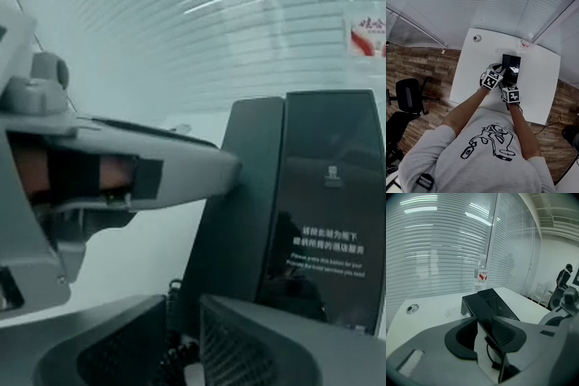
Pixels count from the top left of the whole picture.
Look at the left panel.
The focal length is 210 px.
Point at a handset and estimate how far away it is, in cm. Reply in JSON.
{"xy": [252, 193], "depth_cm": 13.7}
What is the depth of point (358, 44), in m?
0.148
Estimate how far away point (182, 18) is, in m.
0.357
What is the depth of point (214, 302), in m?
0.078
